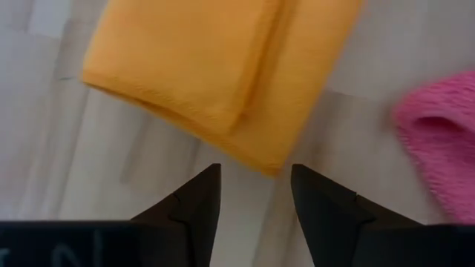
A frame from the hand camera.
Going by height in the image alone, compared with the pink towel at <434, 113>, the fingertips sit lower.
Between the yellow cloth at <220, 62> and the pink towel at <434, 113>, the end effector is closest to the yellow cloth.
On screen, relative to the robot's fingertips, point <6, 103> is higher.
